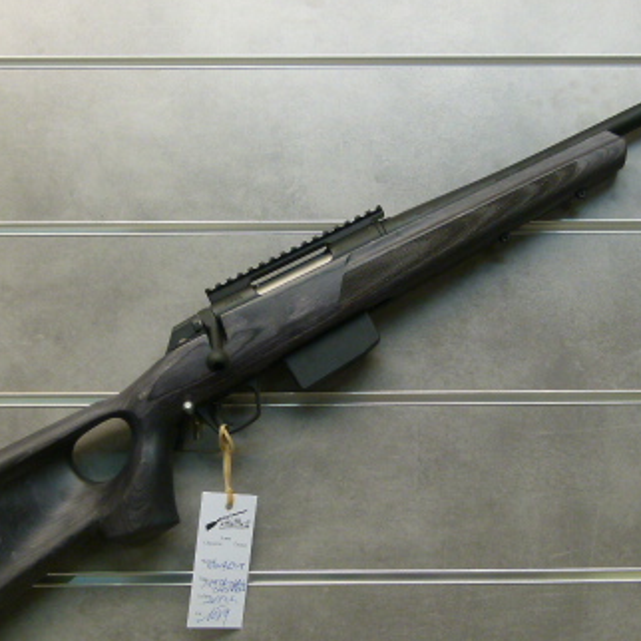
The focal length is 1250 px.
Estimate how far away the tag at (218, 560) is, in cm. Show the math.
Edge pixels: (223, 493), (207, 629)
Actual size ≈ 11.2 cm
Size in the image = √((223 − 207)² + (629 − 493)²) = 137 px
Distance from the camera = focal length × actual size ÷ size in the image = 1250 × 11.2 ÷ 137 = 102.2 cm
